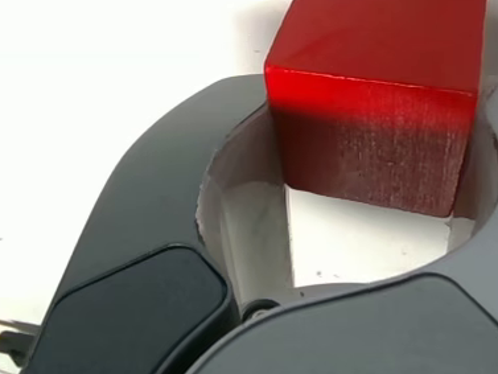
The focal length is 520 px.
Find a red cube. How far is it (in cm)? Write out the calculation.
Position in the image: (373, 65)
Opposite edges: (266, 76), (477, 94)
Apparent size = √((477 - 266)² + (94 - 76)²) = 212 px
Physical size ≈ 3.9 cm
Depth = focal length · physical size / apparent size = 520 · 3.9 / 212 = 9.6 cm
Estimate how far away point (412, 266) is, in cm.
22.8
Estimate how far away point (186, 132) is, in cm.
9.7
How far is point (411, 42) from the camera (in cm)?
9.9
